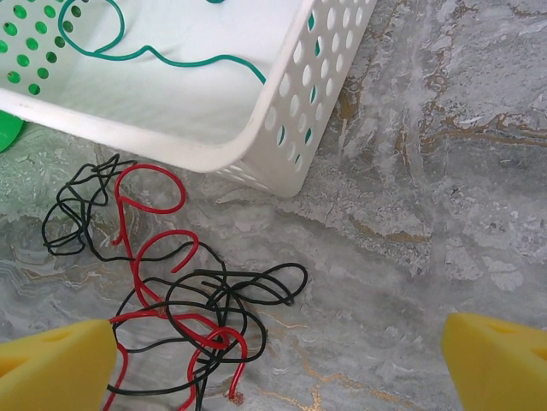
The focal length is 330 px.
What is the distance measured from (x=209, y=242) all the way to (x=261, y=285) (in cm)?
4.2

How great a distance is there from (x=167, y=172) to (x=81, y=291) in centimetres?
9.8

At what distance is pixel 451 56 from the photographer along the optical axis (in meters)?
0.18

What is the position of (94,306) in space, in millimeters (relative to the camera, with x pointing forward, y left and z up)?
(214, 117, -65)

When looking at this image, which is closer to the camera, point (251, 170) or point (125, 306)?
point (251, 170)

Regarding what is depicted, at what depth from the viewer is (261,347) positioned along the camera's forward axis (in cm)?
17.0

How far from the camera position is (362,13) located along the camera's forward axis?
18.1 cm

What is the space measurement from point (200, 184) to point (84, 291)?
0.351ft

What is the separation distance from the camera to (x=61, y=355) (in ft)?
0.24

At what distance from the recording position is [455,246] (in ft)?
0.51

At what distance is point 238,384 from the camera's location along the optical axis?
17.0 centimetres

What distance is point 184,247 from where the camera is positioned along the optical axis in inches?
8.00

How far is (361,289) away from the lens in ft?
0.53

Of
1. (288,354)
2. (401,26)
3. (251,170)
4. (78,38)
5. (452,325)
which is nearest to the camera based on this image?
(452,325)

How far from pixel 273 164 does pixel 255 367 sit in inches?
4.11

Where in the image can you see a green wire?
(184, 64)

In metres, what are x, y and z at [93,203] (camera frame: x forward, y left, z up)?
(0.235, 0.128, 0.002)

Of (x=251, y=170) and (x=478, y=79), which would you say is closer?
(x=251, y=170)
